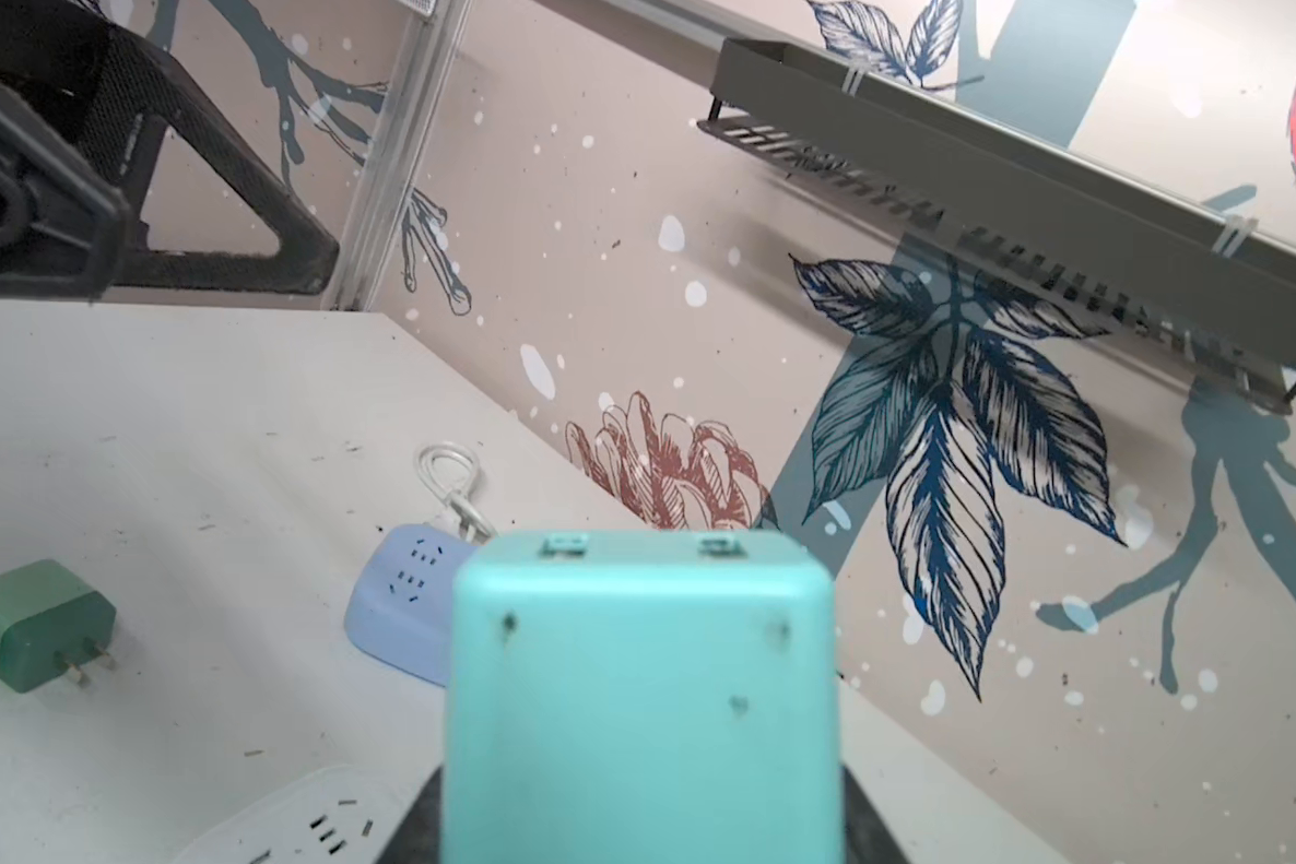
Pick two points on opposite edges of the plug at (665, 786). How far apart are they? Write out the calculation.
Real span ≈ 4.0 cm
Endpoints: (443, 786), (843, 786)
Span in pixels = 843 - 443 = 400 px
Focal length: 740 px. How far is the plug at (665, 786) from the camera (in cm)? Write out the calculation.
Depth = focal length * real span / span in pixels = 740 * 4.0 / 400 = 7.4 cm
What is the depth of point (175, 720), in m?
0.34
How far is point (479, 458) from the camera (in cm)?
67.3
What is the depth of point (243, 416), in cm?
56.8
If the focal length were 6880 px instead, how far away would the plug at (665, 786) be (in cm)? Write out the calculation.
Depth = focal length * real span / span in pixels = 6880 * 4.0 / 400 = 68.8 cm
